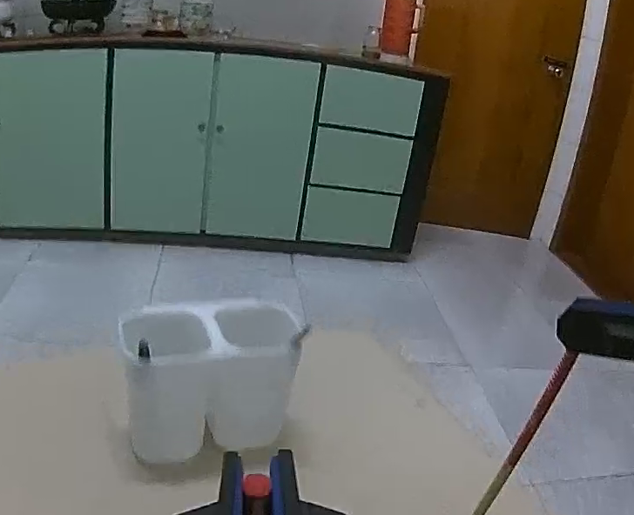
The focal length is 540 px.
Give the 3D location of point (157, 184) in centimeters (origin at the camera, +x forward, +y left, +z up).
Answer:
(189.8, 58.0, 27.7)

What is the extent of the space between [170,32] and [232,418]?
1.71 meters

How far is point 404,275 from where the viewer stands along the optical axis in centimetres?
211.6

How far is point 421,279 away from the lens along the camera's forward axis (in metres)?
2.11

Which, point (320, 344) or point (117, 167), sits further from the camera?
point (117, 167)

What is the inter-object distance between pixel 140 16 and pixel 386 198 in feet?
3.77

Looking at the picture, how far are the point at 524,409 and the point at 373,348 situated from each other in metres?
0.99

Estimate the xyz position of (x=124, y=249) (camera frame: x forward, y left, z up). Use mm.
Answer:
(1928, 723, 42)

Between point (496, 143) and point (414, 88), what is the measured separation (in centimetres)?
91.2

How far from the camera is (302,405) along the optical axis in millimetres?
546

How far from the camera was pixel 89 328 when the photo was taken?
1.45 m

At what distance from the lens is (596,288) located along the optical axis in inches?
93.32

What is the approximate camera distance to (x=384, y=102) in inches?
74.38

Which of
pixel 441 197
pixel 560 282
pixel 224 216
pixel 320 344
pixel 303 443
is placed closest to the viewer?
pixel 303 443

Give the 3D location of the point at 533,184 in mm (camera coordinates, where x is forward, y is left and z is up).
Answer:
(2730, -1177, 417)

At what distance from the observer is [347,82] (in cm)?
183.7

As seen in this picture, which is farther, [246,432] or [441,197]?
[441,197]

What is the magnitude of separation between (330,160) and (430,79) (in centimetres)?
48.7

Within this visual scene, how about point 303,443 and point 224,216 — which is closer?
point 303,443

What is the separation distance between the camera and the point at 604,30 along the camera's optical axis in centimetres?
226.2

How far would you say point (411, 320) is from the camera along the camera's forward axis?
1.79 m

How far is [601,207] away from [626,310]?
282.8cm

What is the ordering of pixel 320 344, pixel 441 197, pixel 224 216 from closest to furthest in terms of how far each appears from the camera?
1. pixel 320 344
2. pixel 224 216
3. pixel 441 197
